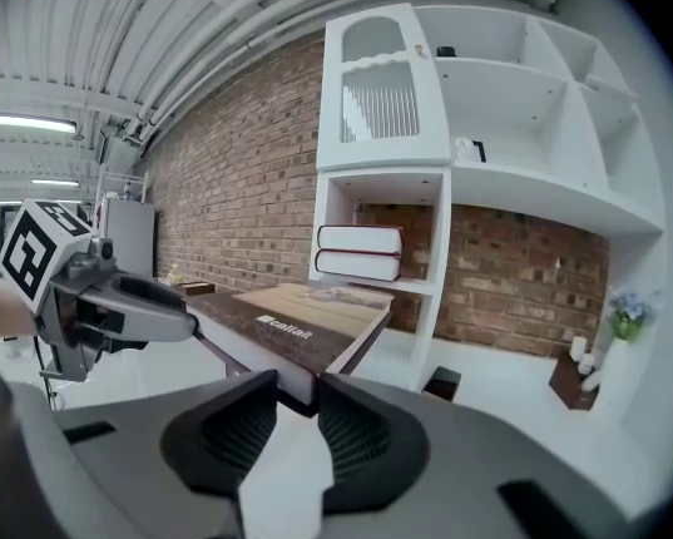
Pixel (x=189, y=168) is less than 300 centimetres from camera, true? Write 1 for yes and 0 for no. 1
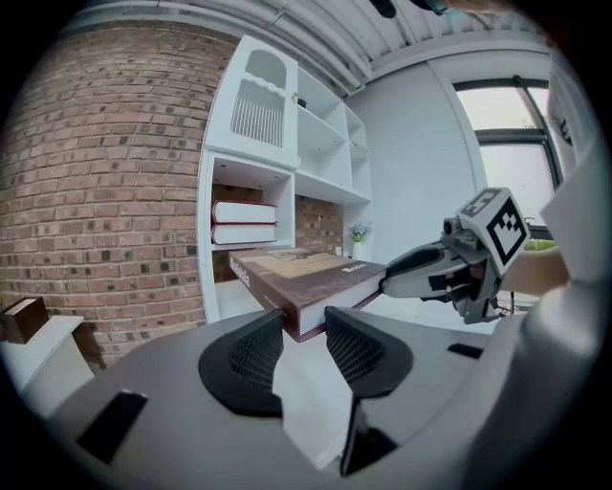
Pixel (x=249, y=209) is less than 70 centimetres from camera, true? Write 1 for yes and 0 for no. 1
